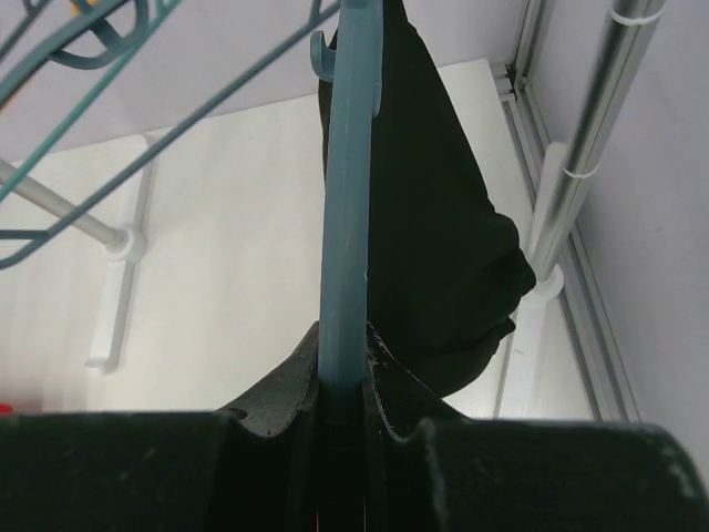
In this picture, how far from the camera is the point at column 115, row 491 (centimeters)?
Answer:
It's roughly 3.1cm from the lens.
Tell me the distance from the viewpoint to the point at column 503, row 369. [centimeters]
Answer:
The point at column 503, row 369 sits about 49.5cm away.
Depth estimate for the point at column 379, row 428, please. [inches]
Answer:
Roughly 2.6in from the viewpoint.
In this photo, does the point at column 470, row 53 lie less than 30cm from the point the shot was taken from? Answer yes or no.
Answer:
no
